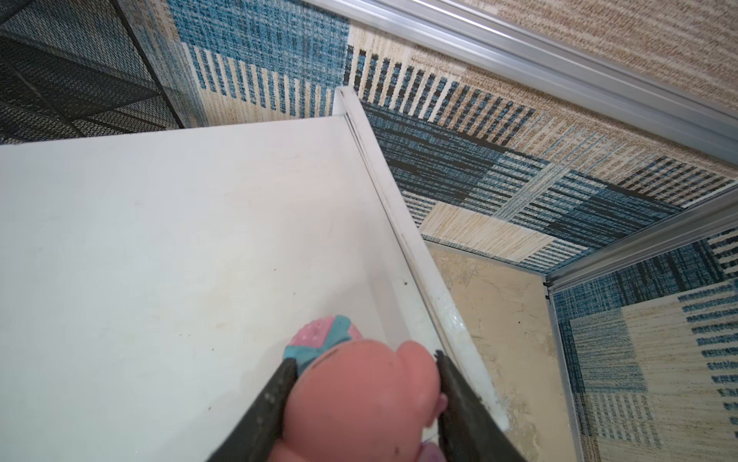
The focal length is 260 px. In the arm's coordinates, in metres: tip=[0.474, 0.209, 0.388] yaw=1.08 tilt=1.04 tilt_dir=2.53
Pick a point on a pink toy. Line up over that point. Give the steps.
Pink toy: pixel (359, 403)
Where the gripper would land: (361, 376)
Gap right in the image ≈ -0.006 m
Gap up in the image ≈ -0.008 m
Image right, in the arm's axes = (cos(yaw), sin(yaw)) = (cos(1.08), sin(1.08)) = (0.471, 0.882)
Image up, in the arm's axes = (-sin(yaw), cos(yaw)) = (-0.882, 0.471)
Move = gap right * image right + gap up * image up = -0.006 * (0.471, 0.882) + (-0.008) * (-0.882, 0.471) = (0.004, -0.009) m
New position = tip + move = (0.474, 0.209) + (0.004, -0.009) = (0.478, 0.200) m
Distance to move = sqrt(0.004^2 + (-0.009)^2) = 0.010 m
Already lined up (within 0.02 m)? 0.010 < 0.02, so yes
